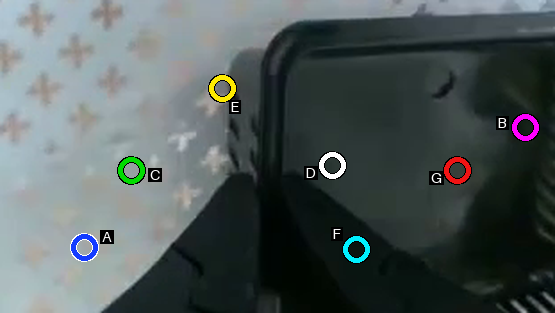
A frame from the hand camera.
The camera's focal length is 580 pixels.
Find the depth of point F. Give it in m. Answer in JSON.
{"answer_m": 0.077}
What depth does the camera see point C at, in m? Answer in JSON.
{"answer_m": 0.140}
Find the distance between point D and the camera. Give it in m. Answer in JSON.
{"answer_m": 0.156}
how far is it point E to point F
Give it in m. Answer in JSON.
{"answer_m": 0.075}
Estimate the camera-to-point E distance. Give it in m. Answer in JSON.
{"answer_m": 0.143}
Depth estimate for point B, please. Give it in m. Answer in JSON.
{"answer_m": 0.175}
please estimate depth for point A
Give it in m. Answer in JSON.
{"answer_m": 0.140}
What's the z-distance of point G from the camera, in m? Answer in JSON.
{"answer_m": 0.172}
